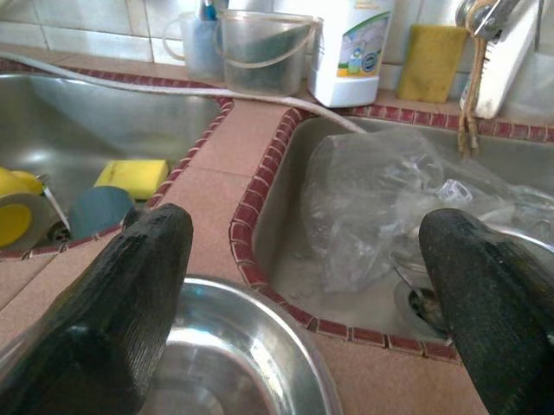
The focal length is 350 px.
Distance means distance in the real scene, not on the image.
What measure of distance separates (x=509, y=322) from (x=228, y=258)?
176 mm

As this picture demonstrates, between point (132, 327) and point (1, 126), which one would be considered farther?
point (1, 126)

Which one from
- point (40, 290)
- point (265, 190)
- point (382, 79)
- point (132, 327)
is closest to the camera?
point (132, 327)

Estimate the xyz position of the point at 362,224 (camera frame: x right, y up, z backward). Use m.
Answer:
(0.101, -0.025, -0.414)

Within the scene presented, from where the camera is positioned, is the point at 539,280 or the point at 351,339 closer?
the point at 539,280

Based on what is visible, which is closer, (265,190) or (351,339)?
(351,339)

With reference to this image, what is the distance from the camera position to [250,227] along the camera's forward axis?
25.8 cm

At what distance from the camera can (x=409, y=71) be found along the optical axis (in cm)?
44.3

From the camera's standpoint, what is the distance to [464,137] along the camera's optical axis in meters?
0.43

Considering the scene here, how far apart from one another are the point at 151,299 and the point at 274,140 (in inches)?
11.80

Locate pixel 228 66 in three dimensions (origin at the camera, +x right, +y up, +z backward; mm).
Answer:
(-57, 163, -416)

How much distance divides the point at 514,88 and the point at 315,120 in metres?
0.23

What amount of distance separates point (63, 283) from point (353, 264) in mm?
285

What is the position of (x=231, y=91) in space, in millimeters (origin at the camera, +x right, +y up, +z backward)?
(-57, 140, -436)

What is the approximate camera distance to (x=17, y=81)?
510mm

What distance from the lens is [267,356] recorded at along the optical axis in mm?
158

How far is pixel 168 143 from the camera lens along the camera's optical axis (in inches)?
20.28

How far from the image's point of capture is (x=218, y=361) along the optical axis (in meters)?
0.16

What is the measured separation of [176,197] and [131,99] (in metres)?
0.28

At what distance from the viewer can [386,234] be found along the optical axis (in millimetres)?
407

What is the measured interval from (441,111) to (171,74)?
37.3 cm

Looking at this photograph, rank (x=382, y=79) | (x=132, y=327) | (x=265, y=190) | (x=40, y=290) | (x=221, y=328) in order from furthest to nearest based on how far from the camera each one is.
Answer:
(x=382, y=79)
(x=265, y=190)
(x=40, y=290)
(x=221, y=328)
(x=132, y=327)

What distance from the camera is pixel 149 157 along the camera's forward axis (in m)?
0.54
